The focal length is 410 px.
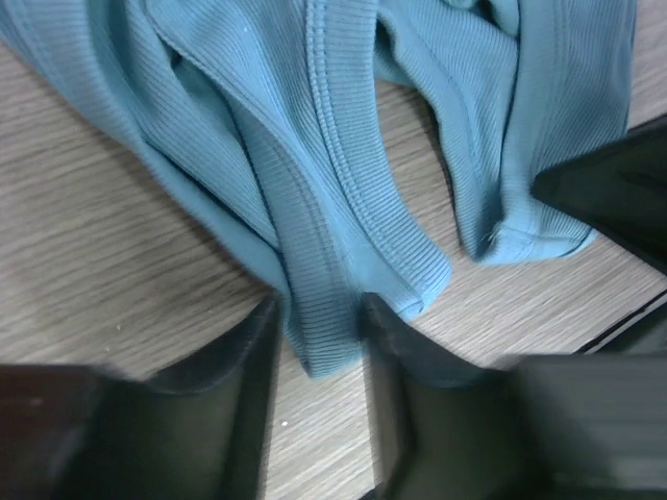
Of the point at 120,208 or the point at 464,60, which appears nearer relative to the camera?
the point at 120,208

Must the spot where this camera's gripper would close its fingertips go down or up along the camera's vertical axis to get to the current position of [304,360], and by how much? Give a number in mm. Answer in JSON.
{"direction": "down", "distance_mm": 22}

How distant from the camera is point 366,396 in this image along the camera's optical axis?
0.591 ft

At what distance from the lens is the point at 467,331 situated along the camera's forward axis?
196 millimetres

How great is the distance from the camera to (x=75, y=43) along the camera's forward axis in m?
0.101

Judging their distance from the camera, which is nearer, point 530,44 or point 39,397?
point 39,397

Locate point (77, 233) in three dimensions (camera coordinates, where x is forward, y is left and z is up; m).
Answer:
(0.125, 0.079, 0.006)

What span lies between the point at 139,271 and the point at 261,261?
0.131 ft

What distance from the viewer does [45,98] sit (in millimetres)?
116

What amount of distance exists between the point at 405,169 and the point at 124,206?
104 millimetres

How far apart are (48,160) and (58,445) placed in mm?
115

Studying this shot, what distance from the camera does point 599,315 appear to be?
235 mm

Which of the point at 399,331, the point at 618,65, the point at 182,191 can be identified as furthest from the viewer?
the point at 618,65

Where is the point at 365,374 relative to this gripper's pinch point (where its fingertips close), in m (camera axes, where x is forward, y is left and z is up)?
(0.028, -0.017, -0.035)

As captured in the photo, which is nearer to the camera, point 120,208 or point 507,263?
point 120,208

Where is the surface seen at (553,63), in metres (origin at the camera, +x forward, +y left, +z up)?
(0.166, -0.090, 0.078)

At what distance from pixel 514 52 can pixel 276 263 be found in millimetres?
129

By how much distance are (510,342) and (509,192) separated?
0.267ft

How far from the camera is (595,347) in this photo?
0.240 meters

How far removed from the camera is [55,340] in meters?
0.128

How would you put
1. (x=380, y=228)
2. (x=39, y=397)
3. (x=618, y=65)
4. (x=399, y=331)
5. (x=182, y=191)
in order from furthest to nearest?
(x=618, y=65) → (x=380, y=228) → (x=182, y=191) → (x=399, y=331) → (x=39, y=397)

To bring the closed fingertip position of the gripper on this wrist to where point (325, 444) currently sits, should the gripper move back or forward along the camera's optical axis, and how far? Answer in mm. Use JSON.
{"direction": "forward", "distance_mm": 27}

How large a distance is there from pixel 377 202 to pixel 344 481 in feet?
0.423

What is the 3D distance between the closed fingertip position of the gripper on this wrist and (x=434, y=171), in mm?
72

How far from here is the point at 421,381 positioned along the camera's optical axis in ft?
0.221

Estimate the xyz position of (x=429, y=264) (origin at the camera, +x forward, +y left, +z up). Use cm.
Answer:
(15.4, -3.6, -0.4)

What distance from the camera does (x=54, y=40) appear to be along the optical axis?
0.101 metres
